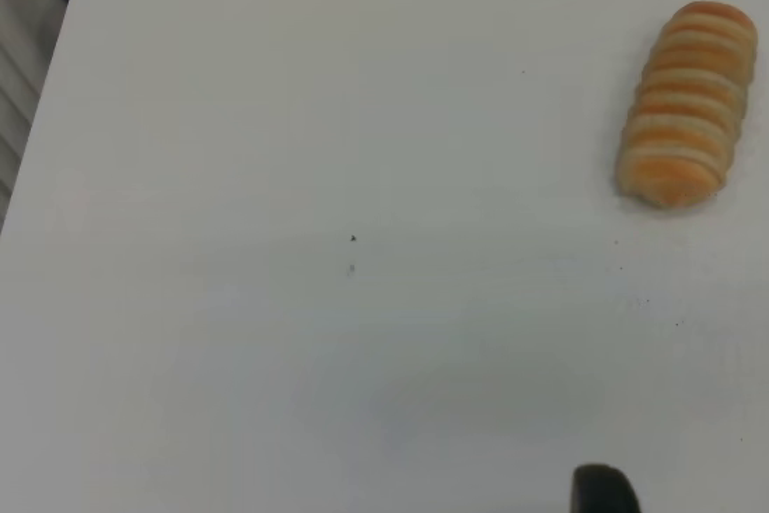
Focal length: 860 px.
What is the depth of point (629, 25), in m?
0.582
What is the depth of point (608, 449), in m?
0.446
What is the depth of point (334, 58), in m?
0.583
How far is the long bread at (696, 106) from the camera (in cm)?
50.2
